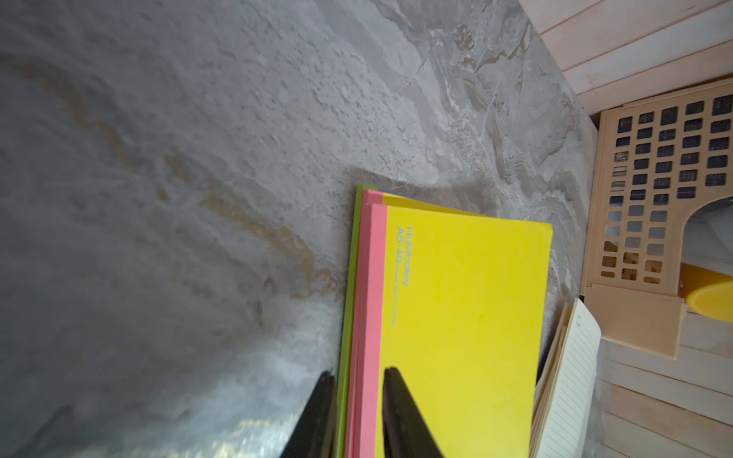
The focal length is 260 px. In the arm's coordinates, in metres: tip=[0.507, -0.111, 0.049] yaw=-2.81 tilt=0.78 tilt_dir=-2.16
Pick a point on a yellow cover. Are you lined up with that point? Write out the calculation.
Yellow cover: pixel (464, 266)
Spot straight below the gripper: (319, 348)
Gap right in the image ≈ 0.081 m
Gap up in the image ≈ 0.031 m
Image right, in the arm's axes = (cos(yaw), sin(yaw)) = (cos(-2.81), sin(-2.81)) = (-0.946, -0.326)
Image up, in the arm's axes = (-sin(yaw), cos(yaw)) = (0.326, -0.946)
Move = gap right * image right + gap up * image up = 0.081 * (-0.946, -0.326) + 0.031 * (0.326, -0.946) = (-0.067, -0.056) m
New position = tip + move = (0.507, -0.111) + (-0.067, -0.056) = (0.440, -0.167) m
Distance to move = sqrt((-0.067)^2 + (-0.056)^2) = 0.087 m
Lined up (within 0.02 m)? 0.087 >= 0.02, so no
